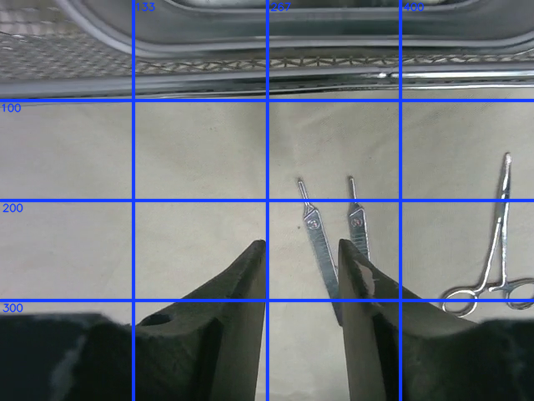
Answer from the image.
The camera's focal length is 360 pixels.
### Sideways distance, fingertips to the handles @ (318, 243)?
1 centimeter to the right

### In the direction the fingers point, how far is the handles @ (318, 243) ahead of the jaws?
4 centimeters

